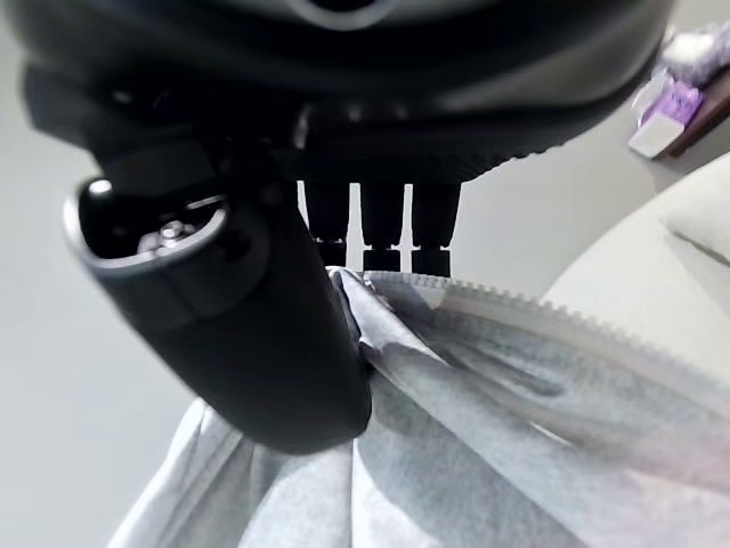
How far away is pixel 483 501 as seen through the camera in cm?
9.1

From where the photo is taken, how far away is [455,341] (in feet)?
0.35

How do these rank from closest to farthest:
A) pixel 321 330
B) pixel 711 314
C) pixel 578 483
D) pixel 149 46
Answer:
1. pixel 149 46
2. pixel 321 330
3. pixel 578 483
4. pixel 711 314

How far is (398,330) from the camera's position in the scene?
9.7 cm

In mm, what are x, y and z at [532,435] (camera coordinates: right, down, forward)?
(43, 39, 89)

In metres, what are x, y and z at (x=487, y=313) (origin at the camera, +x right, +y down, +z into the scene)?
(0.036, 0.008, 0.101)

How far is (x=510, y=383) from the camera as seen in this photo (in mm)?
98

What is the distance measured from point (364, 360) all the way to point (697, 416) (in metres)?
0.09

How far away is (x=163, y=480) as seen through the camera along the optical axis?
9.4cm

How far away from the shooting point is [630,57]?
0.05 m

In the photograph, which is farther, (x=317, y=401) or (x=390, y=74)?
(x=317, y=401)

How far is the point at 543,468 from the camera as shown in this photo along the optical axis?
3.41 inches

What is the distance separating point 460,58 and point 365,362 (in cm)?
7.3

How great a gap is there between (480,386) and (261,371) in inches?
2.43

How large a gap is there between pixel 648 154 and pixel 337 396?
3.159 feet

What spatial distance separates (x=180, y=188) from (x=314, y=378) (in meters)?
0.04

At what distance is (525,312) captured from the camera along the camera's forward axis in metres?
0.10

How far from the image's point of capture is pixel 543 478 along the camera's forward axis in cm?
8.7

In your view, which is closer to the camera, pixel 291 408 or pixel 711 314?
pixel 291 408

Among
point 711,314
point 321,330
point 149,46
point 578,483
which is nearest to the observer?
point 149,46

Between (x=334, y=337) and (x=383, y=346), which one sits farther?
(x=383, y=346)

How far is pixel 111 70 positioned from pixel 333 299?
0.152 ft

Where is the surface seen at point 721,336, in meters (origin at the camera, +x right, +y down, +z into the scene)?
(0.170, 0.024, 0.162)
